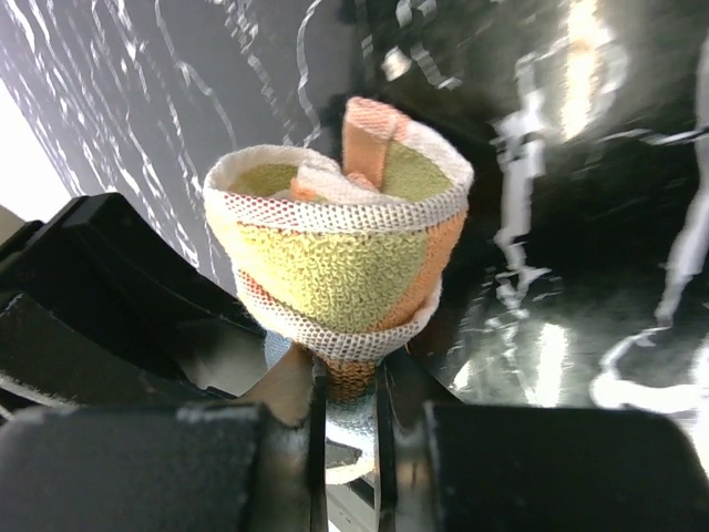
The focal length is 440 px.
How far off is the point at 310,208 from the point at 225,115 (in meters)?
0.113

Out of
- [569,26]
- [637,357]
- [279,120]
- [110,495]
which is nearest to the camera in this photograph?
[110,495]

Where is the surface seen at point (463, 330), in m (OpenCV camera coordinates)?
(0.034, 0.019, 0.140)

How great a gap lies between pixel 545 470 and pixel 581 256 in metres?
0.078

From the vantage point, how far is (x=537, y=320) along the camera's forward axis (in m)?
0.116

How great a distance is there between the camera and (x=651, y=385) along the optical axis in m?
0.101

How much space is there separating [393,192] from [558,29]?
50mm

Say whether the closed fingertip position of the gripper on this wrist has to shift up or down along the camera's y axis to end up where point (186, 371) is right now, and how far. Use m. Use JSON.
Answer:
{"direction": "down", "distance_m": 0.022}

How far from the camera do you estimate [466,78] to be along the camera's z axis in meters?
0.096

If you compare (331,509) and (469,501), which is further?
(331,509)

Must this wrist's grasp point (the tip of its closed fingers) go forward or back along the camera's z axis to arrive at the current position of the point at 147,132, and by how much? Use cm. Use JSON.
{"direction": "forward", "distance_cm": 10.2}

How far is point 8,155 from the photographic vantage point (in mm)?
539

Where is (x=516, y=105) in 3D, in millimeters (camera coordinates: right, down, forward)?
(33, -35, 91)

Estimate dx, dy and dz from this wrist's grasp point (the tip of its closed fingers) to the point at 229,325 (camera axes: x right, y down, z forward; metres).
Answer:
(-0.046, 0.001, 0.013)

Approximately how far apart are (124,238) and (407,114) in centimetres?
10.3

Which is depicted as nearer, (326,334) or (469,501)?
(469,501)

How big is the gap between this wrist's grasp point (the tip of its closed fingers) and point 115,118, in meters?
0.235

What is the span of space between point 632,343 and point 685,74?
58mm

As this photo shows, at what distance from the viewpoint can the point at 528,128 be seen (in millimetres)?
91

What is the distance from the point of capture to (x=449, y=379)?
161 mm

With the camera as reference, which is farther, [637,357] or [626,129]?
[637,357]

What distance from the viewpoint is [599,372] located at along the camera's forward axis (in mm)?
110

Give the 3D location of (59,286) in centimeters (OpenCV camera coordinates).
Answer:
(-9.4, 0.5, 13.5)

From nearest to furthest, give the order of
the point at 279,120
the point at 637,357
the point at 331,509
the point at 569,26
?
the point at 569,26, the point at 637,357, the point at 279,120, the point at 331,509

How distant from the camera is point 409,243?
8.9 cm

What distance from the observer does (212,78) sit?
171mm

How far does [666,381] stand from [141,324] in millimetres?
165
